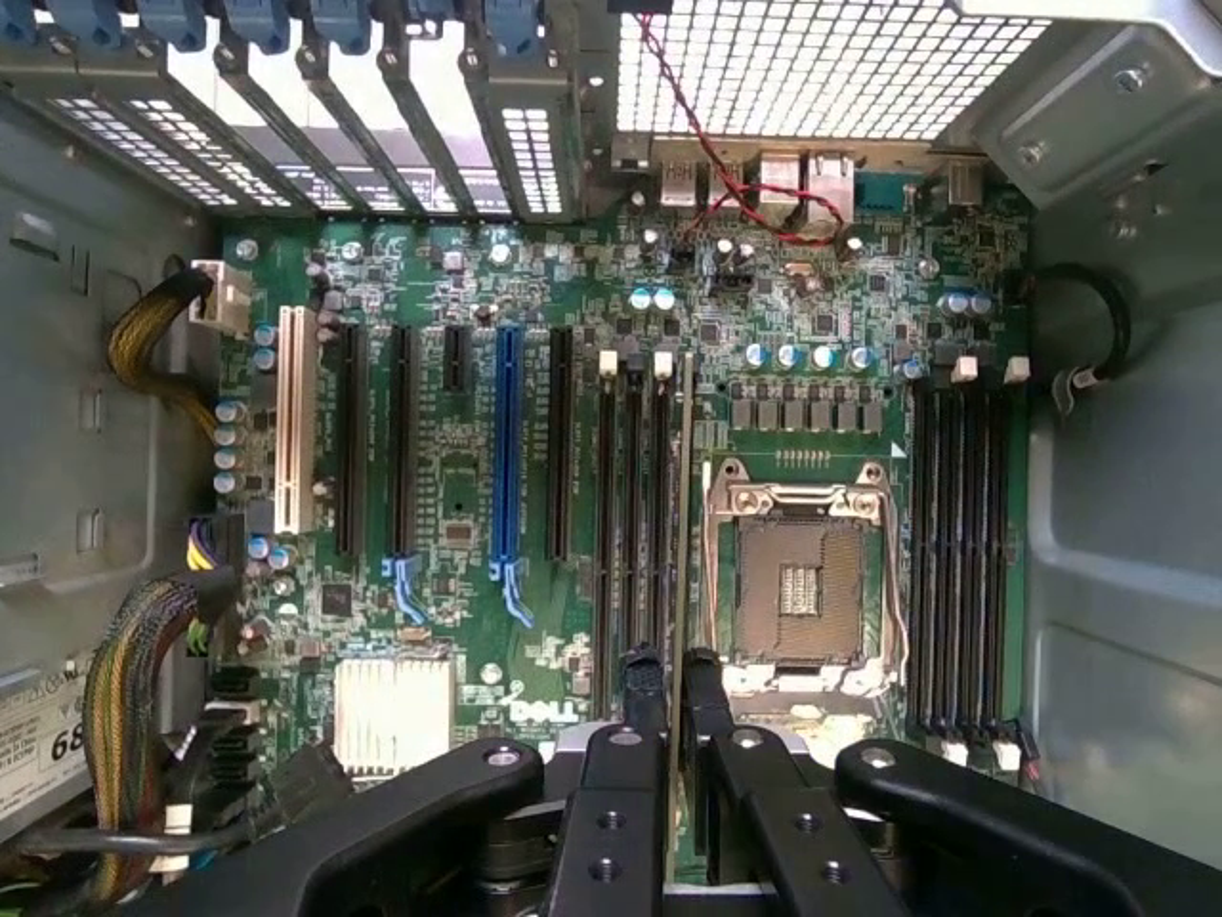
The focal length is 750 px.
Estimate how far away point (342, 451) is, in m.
0.29
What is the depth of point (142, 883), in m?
0.24
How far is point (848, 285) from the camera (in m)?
0.30
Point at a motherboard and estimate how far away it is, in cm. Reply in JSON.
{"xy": [520, 453], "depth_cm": 29.4}
